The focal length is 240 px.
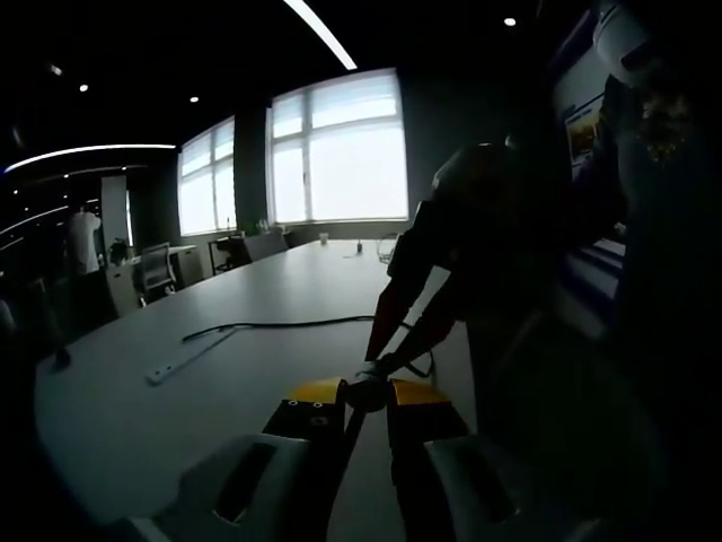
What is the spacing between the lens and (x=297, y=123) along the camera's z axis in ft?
8.461

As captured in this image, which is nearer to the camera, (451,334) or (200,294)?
(451,334)

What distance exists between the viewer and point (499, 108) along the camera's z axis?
1693mm

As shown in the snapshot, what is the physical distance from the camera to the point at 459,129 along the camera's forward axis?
193.1 centimetres

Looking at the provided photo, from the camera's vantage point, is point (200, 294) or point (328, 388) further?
point (200, 294)

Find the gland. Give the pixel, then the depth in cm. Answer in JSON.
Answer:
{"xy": [363, 390], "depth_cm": 11.3}

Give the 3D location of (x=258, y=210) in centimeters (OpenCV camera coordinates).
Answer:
(-147.2, -87.6, 303.8)

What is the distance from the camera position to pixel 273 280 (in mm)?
1013

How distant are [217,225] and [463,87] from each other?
161.80 inches

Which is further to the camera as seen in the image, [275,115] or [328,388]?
[275,115]

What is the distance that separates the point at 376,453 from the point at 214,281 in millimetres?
1126

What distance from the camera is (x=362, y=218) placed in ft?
8.569

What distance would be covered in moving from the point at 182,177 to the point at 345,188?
392.6 centimetres

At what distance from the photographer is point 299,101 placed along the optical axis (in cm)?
247.5

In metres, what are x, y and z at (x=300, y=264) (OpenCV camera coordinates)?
(-0.350, -0.047, 1.287)

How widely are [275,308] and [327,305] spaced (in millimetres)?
167

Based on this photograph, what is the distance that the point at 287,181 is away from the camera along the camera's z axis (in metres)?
2.832

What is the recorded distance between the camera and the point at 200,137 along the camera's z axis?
10.668 feet
